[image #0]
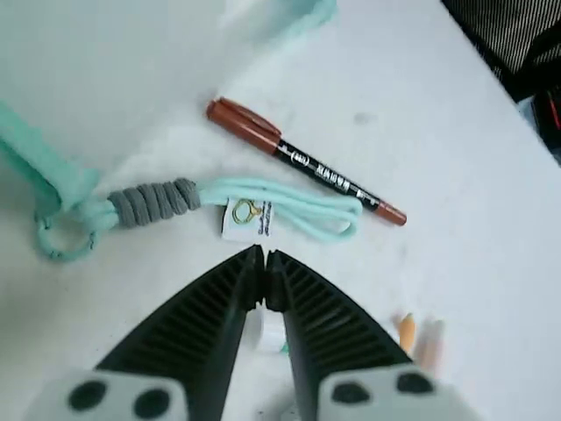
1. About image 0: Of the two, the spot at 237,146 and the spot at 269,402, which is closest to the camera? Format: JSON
{"estimate": "spot at 269,402"}
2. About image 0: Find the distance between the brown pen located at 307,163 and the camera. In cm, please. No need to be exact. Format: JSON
{"estimate_cm": 23}
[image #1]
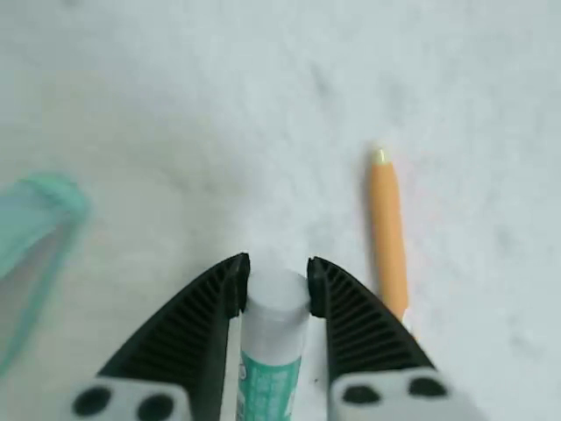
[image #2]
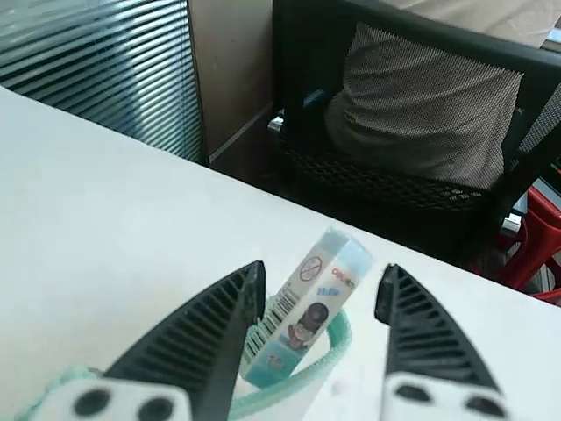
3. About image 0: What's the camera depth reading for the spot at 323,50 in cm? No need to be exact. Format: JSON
{"estimate_cm": 29}
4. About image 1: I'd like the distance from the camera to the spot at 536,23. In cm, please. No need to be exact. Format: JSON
{"estimate_cm": 13}
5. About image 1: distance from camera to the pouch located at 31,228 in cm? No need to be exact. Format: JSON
{"estimate_cm": 17}
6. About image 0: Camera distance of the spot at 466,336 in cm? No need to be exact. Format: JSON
{"estimate_cm": 28}
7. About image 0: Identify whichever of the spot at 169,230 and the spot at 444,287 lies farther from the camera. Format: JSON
{"estimate": "spot at 444,287"}
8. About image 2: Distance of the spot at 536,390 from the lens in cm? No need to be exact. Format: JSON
{"estimate_cm": 37}
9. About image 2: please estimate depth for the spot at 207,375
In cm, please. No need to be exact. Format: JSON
{"estimate_cm": 8}
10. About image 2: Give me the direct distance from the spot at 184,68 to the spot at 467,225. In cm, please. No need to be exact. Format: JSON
{"estimate_cm": 83}
